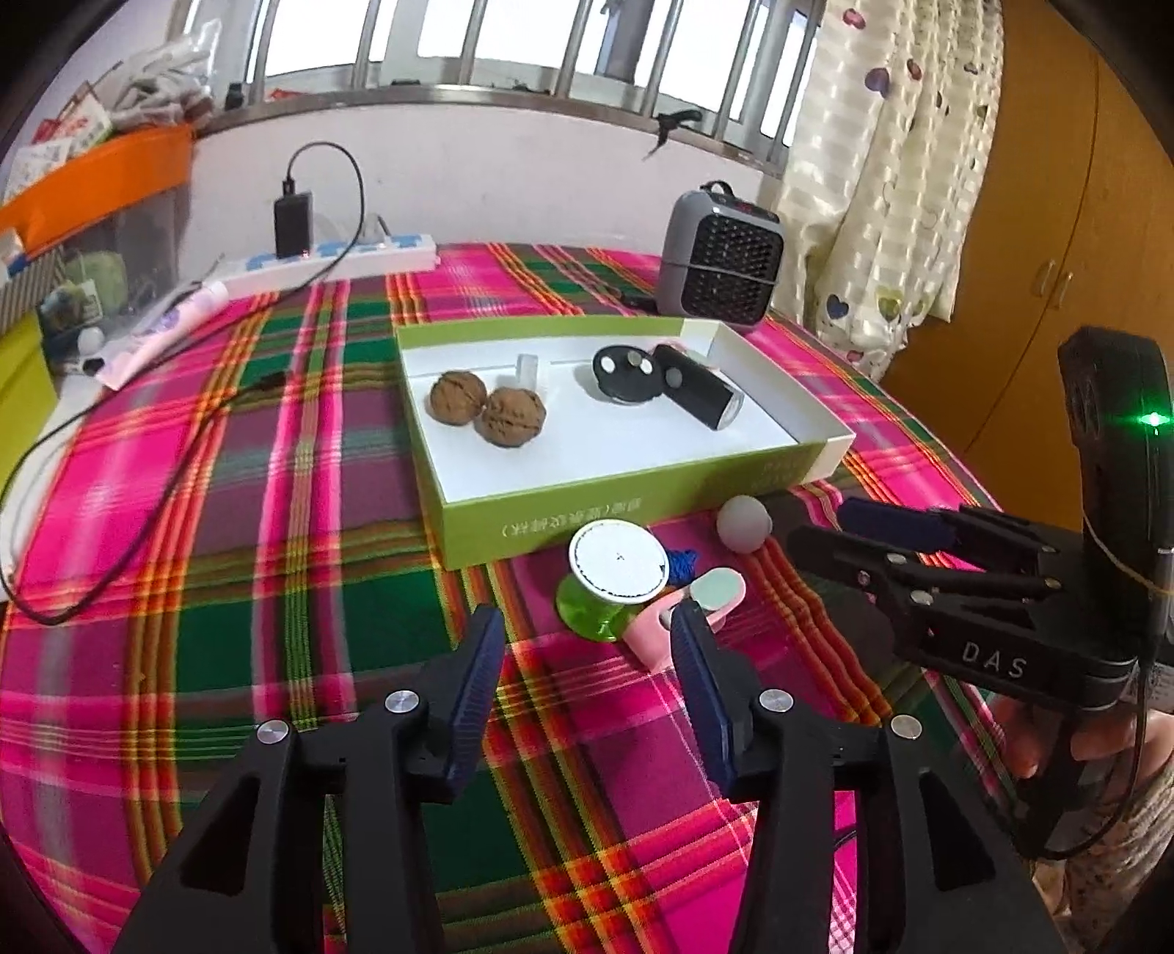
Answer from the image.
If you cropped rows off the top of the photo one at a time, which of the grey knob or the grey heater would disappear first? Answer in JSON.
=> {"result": "the grey heater"}
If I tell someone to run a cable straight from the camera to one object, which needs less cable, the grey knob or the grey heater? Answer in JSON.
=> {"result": "the grey knob"}
